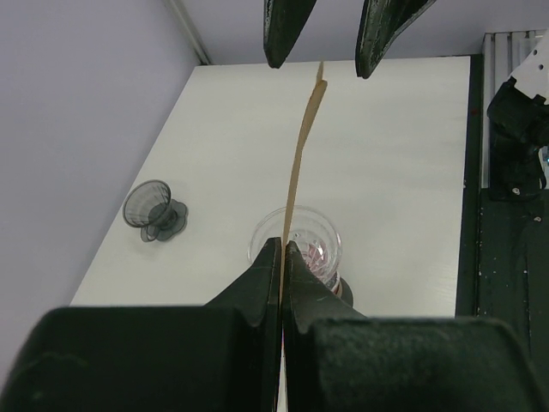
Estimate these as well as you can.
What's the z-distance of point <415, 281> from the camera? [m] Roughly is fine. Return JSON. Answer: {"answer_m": 0.52}
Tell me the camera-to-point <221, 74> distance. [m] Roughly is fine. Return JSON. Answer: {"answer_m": 0.91}
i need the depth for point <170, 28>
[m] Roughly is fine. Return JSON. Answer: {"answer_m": 0.87}
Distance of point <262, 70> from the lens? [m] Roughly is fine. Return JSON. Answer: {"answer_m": 0.87}
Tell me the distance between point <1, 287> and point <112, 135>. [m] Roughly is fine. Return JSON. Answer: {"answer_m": 0.36}
